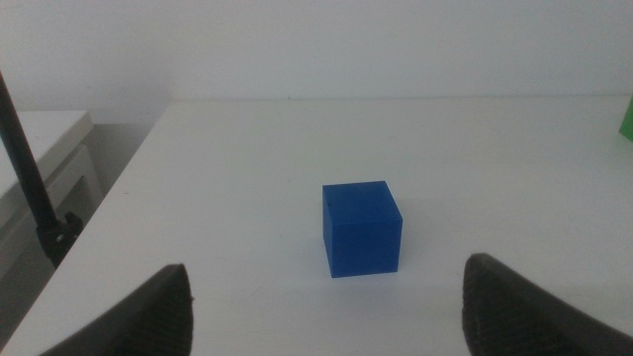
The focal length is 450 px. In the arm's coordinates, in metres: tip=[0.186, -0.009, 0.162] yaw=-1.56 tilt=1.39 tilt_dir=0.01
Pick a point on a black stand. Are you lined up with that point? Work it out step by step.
Black stand: pixel (29, 188)
Going straight down, the gripper lands: below the image
Error right in the image: about -0.286 m
Error up in the image: about 0.290 m
Image right, in the arm's axes = (cos(yaw), sin(yaw)) = (cos(-1.56), sin(-1.56)) = (0.011, -1.000)
Image up, in the arm's axes = (-sin(yaw), cos(yaw)) = (1.000, 0.011)
Move = error right * image right + error up * image up = -0.286 * (0.011, -1.000) + 0.290 * (1.000, 0.011) = (0.287, 0.289) m
Goal = tip + move = (0.186, -0.009) + (0.287, 0.289) = (0.473, 0.280) m
Distance to move = sqrt(0.287^2 + 0.289^2) = 0.407 m
Lined up (within 0.02 m)? 0.407 >= 0.02, so no
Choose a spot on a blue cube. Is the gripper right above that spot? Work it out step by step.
Blue cube: pixel (361, 227)
Going straight down, the gripper lands: below the image
Error right in the image: about 0.029 m
Error up in the image: about 0.160 m
Image right, in the arm's axes = (cos(yaw), sin(yaw)) = (cos(-1.56), sin(-1.56)) = (0.011, -1.000)
Image up, in the arm's axes = (-sin(yaw), cos(yaw)) = (1.000, 0.011)
Move = error right * image right + error up * image up = 0.029 * (0.011, -1.000) + 0.160 * (1.000, 0.011) = (0.160, -0.027) m
Goal = tip + move = (0.186, -0.009) + (0.160, -0.027) = (0.346, -0.036) m
Distance to move = sqrt(0.160^2 + (-0.027)^2) = 0.162 m
Lined up (within 0.02 m)? 0.162 >= 0.02, so no
